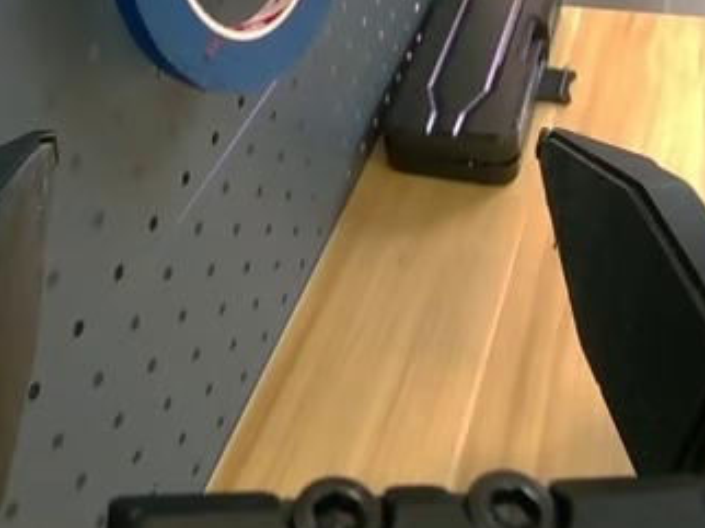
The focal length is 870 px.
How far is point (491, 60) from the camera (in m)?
0.601
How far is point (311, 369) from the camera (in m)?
0.443
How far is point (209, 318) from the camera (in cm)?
37.2
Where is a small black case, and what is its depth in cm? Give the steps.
Location: (478, 71)
Edges: (411, 57), (568, 84)
Span in the image = sqrt((568 - 411)^2 + (84 - 57)^2) = 159 px
Real span ≈ 11.5 cm
Distance = focal length * real span / span in the image = 870 * 11.5 / 159 = 62.9 cm
